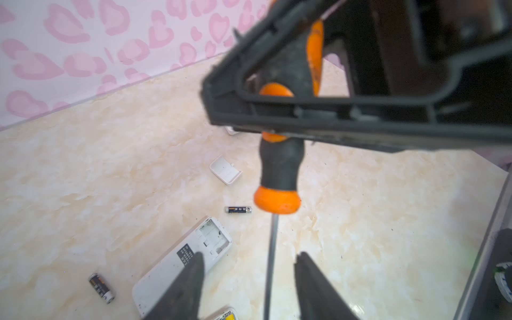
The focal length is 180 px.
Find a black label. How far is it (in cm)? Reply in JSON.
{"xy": [185, 254], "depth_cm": 24.8}
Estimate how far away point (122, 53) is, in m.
0.435
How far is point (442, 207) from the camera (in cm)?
33.3
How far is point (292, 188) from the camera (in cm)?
7.0
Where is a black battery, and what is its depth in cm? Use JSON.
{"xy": [96, 281], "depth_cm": 23.4}
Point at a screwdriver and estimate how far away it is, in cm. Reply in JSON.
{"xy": [278, 183], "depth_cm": 6.9}
